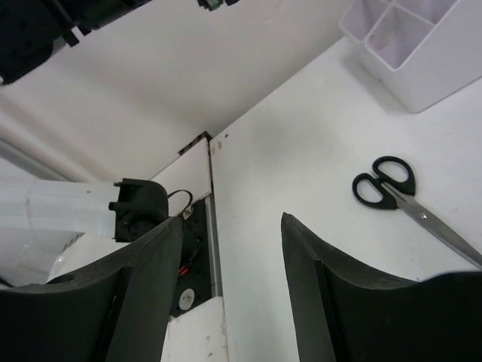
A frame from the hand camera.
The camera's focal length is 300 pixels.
Operator question: is the white organizer box at [420, 45] on the right of the gripper? -> yes
Gripper needs to go left or right to reach the scissors at [397, 194]? -> right
From the fingertips, how far forward (along the gripper axis) is the scissors at [397, 194]? [cm] A rough figure will do. Digits only. -> 11
